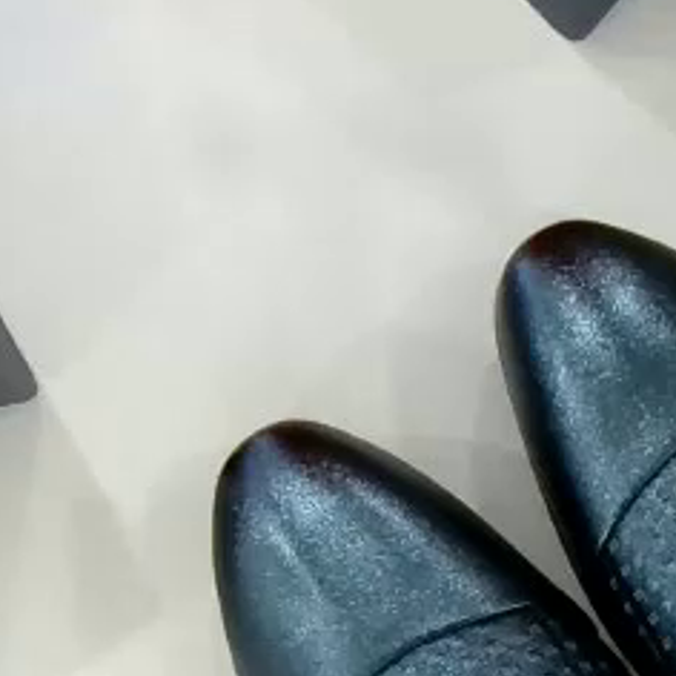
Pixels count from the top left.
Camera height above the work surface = 25.1cm
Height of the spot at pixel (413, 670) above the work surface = 4.6cm
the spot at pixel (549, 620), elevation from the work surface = 4.0cm
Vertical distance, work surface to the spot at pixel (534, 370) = 3.4cm
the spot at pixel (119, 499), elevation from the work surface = 0.0cm
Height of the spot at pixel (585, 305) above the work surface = 3.9cm
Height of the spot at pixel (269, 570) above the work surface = 3.8cm
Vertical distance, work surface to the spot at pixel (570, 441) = 3.8cm
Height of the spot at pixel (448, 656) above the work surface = 4.6cm
